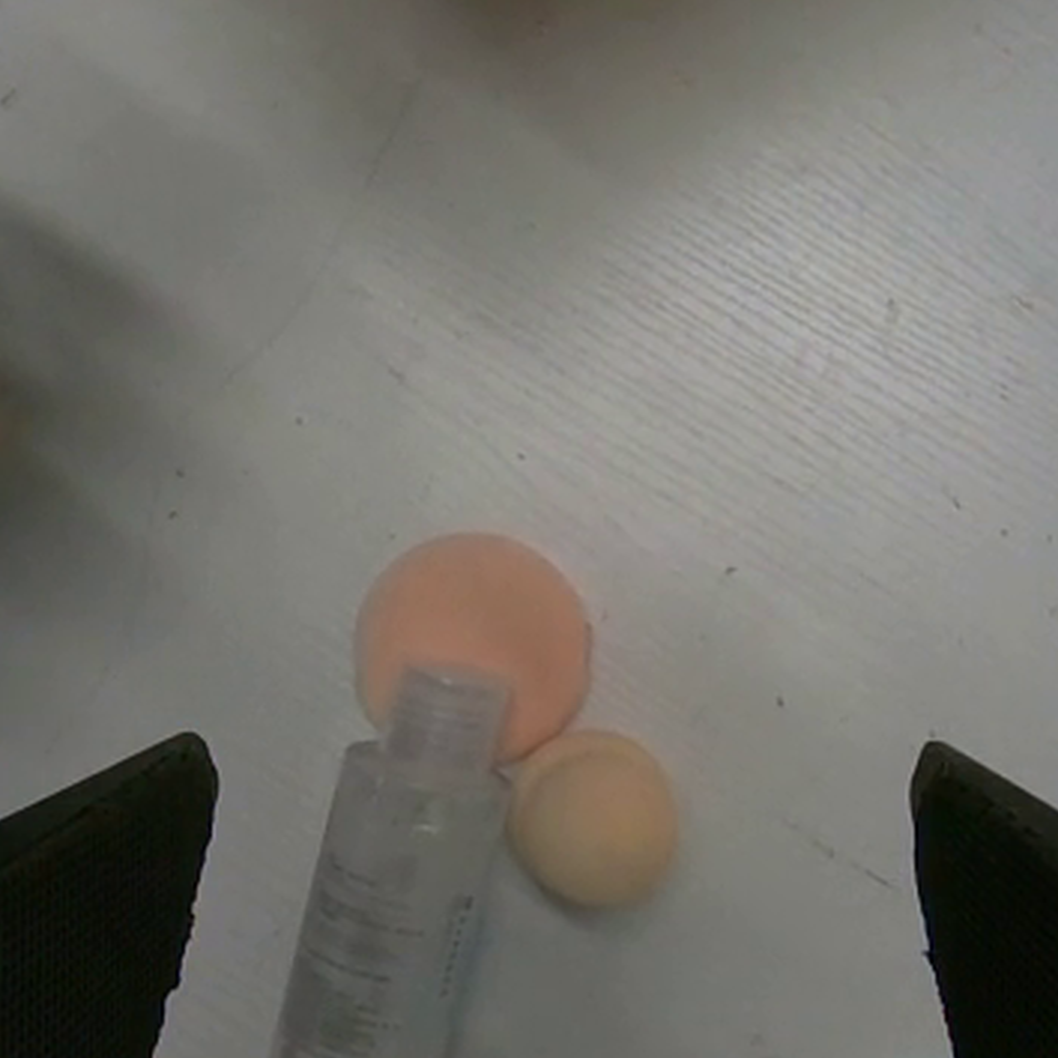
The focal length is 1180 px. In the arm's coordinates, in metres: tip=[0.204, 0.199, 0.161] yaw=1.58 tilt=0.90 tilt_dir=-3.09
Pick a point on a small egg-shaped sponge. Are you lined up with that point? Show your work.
Small egg-shaped sponge: at (590, 820)
Where the gripper would land if it went straight down: (613, 708)
Offset right in the picture ≈ -0.003 m
Offset up in the picture ≈ -0.022 m
Picture right, in the arm's axes = (cos(yaw), sin(yaw)) = (cos(1.58), sin(1.58)) = (-0.009, 1.000)
Picture up, in the arm's axes = (-sin(yaw), cos(yaw)) = (-1.000, -0.009)
Move = offset right × picture right + offset up × picture up = -0.003 × (-0.009, 1.000) + (-0.022) × (-1.000, -0.009) = (0.022, -0.003) m
Goal = tip + move = (0.204, 0.199) + (0.022, -0.003) = (0.226, 0.196) m
Length of the move = √(0.022² + (-0.003)²) = 0.022 m
Lined up (within 0.02 m)? 0.022 ≥ 0.02, so no
